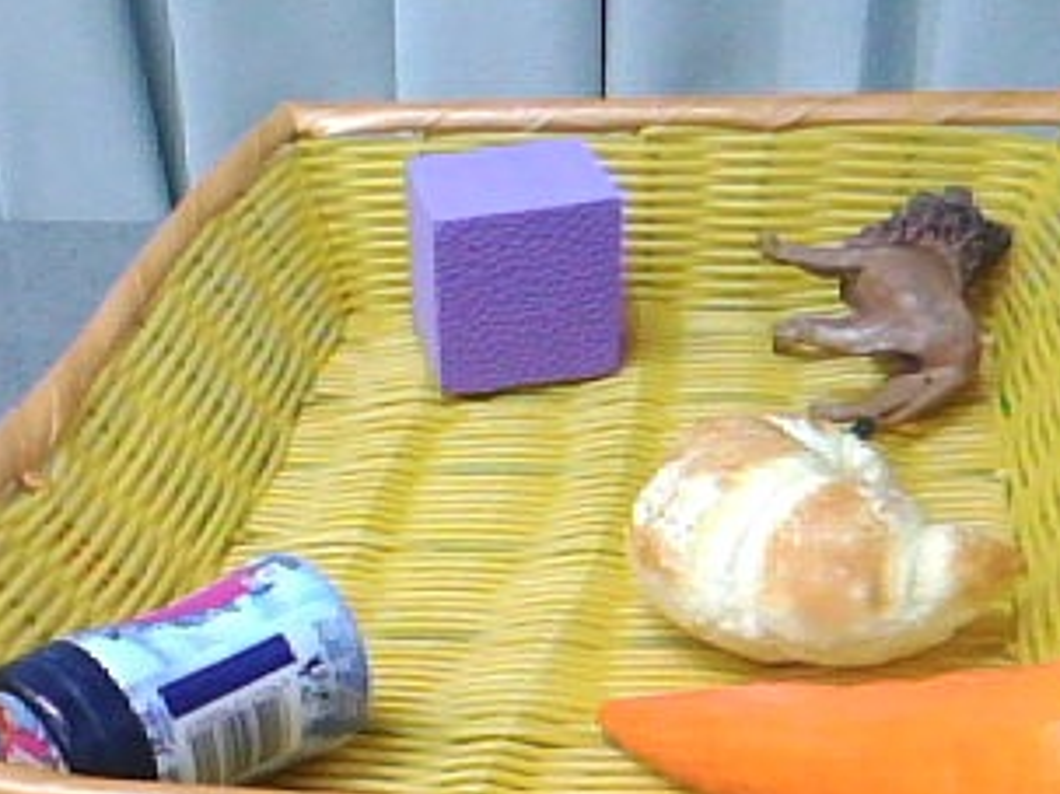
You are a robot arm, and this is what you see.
If the carrot tows the purple foam cube at pixel column 519, row 222 behind it, which way is the pair heading in the image, left or right? right
If the carrot's image x-coordinate (increasing rightward) were mistakenly reported using the purple foam cube at pixel column 519, row 222's, would the value be too small or too large? too small
Is the yellow basket at pixel column 239, row 410 closest to the left or right edge of the photo? left
Scanning upward from the bottom edge of the image, which of the purple foam cube at pixel column 519, row 222 or the carrot do you hit last? the purple foam cube
Moving at the same steady speed straight from the camera, which could the gripper reach last, the carrot or the purple foam cube at pixel column 519, row 222? the purple foam cube
